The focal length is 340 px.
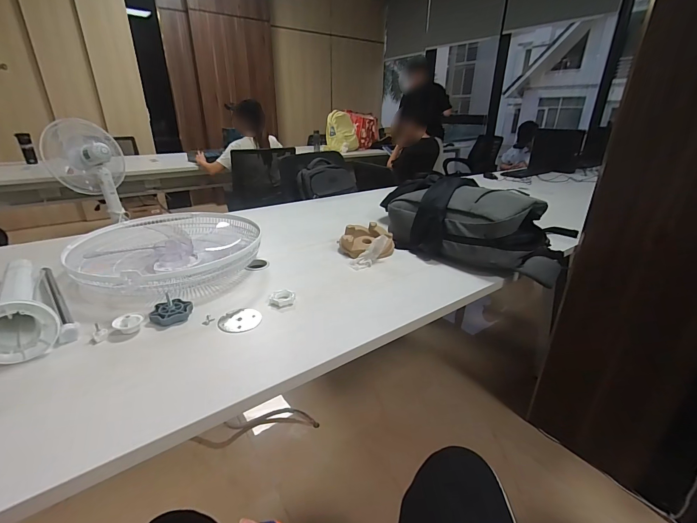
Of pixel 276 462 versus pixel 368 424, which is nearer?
pixel 276 462

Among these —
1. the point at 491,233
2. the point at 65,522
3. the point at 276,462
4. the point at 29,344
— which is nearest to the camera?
the point at 29,344

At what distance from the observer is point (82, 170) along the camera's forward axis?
2108 millimetres

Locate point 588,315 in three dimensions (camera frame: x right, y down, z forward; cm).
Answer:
(97.7, 21.8, 137.6)

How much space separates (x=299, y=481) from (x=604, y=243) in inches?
50.78

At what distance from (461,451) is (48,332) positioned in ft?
2.529

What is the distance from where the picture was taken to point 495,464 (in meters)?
1.247

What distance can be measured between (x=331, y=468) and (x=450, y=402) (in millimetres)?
543

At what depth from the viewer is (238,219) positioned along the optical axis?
1.068m

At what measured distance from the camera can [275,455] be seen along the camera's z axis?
1254 millimetres

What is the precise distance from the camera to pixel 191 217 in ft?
3.546

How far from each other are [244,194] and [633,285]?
7.446 ft

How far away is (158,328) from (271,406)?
895mm

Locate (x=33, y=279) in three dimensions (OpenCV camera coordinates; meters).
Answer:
(-0.682, 0.040, 0.734)

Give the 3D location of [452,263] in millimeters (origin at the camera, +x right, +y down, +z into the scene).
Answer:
(288, 6, 939)

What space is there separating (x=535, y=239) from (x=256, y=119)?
217.7 cm

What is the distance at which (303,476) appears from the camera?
1.195 m

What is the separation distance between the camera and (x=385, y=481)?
3.887ft

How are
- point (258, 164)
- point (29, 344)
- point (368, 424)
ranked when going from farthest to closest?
1. point (258, 164)
2. point (368, 424)
3. point (29, 344)

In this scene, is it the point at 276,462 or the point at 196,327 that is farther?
the point at 276,462

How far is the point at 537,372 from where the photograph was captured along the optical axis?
4.770 ft

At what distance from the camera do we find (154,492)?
3.522 ft

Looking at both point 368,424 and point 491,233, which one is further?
point 368,424
